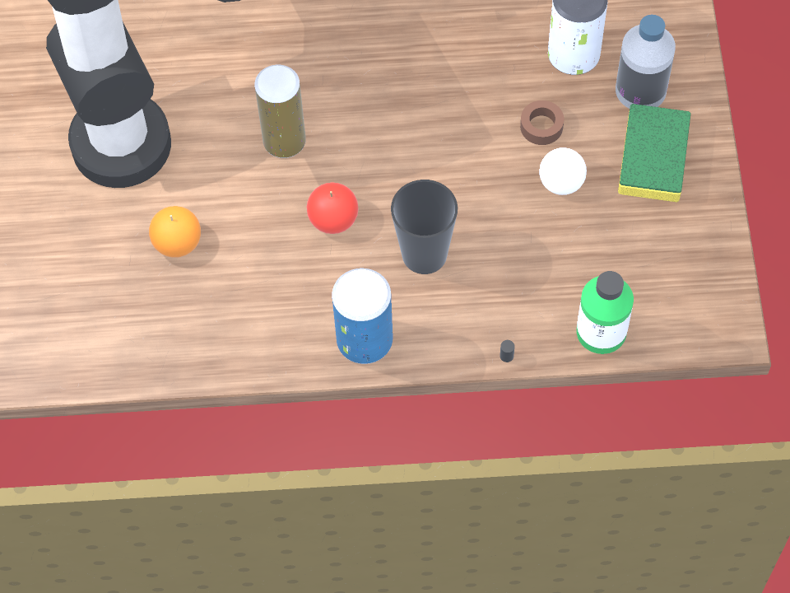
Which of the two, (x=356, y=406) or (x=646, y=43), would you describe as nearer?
(x=646, y=43)

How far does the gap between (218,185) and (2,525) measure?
522mm

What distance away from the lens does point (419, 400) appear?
9.647ft

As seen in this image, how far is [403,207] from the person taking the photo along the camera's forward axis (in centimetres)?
224.3

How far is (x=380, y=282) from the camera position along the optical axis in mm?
2150

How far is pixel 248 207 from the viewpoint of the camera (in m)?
2.336

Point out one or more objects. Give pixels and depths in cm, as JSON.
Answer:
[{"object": "can", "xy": [281, 110], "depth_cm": 226.6}, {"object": "ball", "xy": [563, 171], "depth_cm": 229.0}]

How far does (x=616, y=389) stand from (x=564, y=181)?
0.720 metres

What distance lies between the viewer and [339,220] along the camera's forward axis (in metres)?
2.276

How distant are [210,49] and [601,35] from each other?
0.495 meters

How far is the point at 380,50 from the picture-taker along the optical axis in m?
2.436

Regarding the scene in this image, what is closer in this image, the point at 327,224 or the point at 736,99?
the point at 327,224

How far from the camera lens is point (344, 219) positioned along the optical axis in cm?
227.8

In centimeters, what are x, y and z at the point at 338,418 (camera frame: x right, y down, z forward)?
(-8.6, 18.6, 292.9)

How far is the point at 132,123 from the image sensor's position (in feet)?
7.505

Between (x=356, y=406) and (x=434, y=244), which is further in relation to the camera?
(x=356, y=406)

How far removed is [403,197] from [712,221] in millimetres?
383

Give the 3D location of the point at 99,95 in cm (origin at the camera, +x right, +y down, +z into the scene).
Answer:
(-33.4, -22.7, 217.8)
